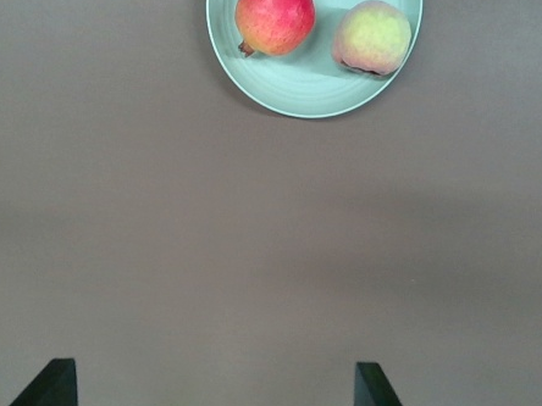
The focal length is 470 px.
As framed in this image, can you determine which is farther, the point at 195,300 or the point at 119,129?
the point at 195,300

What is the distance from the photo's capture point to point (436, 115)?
0.555 m

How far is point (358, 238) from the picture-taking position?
59.7cm

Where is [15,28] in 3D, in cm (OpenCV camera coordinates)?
(-28.5, -19.5, 50.9)

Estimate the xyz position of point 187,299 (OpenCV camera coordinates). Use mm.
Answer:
(-110, 126, 614)

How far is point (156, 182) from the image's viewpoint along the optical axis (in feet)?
1.860

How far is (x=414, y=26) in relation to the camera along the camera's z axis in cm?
50.8

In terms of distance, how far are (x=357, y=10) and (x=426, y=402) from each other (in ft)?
1.752

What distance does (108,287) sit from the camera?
0.606 m

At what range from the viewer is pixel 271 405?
66.8 cm

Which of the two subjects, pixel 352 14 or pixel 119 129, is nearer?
pixel 352 14

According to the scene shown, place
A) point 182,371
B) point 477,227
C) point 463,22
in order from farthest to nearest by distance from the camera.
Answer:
point 182,371 > point 477,227 > point 463,22

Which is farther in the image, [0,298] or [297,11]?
[0,298]

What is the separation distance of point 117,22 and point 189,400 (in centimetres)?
50.5

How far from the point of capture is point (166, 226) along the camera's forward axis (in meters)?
0.583

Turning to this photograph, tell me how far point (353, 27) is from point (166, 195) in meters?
0.286

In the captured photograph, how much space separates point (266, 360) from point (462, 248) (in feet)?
0.970

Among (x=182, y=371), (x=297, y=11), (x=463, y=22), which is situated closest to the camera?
(x=297, y=11)

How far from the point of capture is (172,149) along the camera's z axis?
21.87 inches

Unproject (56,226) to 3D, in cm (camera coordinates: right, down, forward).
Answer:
(-26.8, 2.9, 57.9)

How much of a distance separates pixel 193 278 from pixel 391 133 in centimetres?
30.3

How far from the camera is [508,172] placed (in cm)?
57.8

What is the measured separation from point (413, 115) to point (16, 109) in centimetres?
46.2
